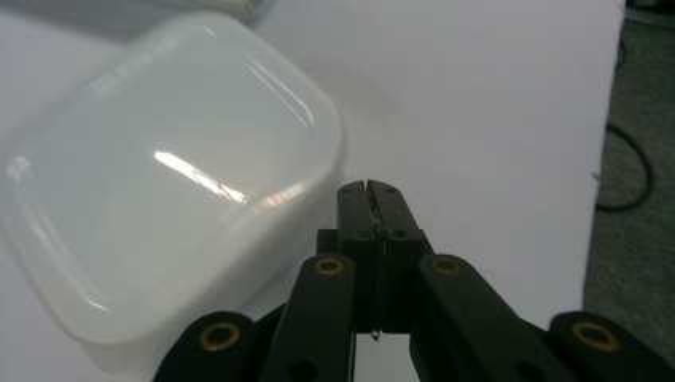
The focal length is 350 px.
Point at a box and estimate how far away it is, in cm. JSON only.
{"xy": [159, 239], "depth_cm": 18.6}
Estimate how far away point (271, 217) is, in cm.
18.5
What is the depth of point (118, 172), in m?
0.202
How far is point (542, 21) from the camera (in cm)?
22.4
